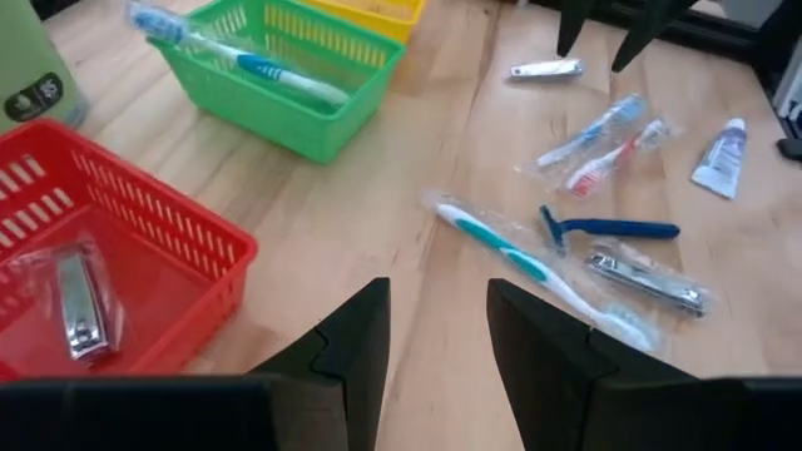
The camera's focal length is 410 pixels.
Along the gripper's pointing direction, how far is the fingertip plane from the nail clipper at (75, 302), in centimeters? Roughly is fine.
9 cm
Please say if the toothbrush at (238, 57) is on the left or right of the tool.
Left
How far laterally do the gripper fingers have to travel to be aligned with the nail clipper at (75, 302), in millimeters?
Left by 181 mm
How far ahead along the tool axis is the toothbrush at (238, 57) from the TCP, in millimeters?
224 mm
